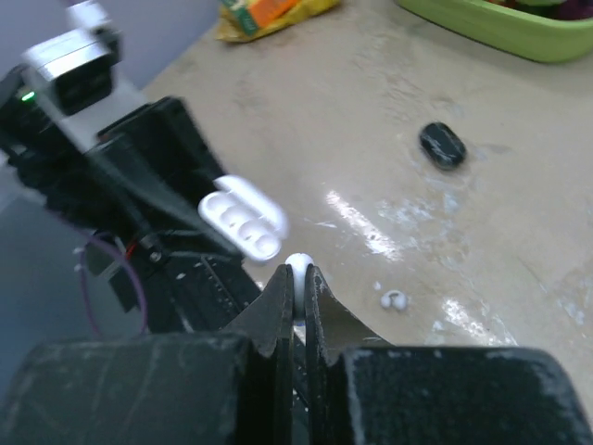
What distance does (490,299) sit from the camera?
14.94 inches

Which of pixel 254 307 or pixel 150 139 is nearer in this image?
pixel 254 307

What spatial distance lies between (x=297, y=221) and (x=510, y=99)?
31.0cm

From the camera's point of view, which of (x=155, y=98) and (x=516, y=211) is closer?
(x=516, y=211)

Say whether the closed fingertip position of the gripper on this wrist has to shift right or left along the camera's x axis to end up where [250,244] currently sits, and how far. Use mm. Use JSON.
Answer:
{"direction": "left", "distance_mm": 35}

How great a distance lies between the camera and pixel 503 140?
1.438 feet

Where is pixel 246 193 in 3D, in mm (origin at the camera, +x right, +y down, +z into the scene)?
(-39, -24, 251)

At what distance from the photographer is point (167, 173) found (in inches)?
11.13

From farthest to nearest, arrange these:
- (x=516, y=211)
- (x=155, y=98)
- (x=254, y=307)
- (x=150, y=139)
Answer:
1. (x=155, y=98)
2. (x=516, y=211)
3. (x=150, y=139)
4. (x=254, y=307)

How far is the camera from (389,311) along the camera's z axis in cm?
40.6

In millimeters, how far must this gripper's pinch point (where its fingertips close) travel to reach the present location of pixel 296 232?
329

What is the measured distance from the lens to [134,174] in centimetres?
24.6

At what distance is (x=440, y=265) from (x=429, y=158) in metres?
0.140

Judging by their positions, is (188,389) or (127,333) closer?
(188,389)

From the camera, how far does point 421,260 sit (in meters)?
0.416

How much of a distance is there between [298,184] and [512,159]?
0.873 feet

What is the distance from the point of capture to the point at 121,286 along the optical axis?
524 mm

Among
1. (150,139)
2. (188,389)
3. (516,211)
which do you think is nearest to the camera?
(188,389)

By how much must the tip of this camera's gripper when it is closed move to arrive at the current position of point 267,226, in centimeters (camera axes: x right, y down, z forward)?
(-2.4, -1.9, 10.1)

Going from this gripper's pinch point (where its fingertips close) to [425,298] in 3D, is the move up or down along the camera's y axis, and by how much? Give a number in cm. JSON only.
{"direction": "down", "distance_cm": 5.9}

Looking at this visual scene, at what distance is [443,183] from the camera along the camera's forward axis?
442mm

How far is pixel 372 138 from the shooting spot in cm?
49.6

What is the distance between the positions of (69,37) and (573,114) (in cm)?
50.3

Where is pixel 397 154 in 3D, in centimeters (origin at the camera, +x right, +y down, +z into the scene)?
(12.2, -9.6, 47.6)

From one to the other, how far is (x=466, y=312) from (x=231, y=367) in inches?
15.70

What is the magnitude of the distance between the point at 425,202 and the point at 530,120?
16.1 centimetres

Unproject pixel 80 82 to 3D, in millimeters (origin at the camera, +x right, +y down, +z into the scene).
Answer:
(-137, -89, 220)
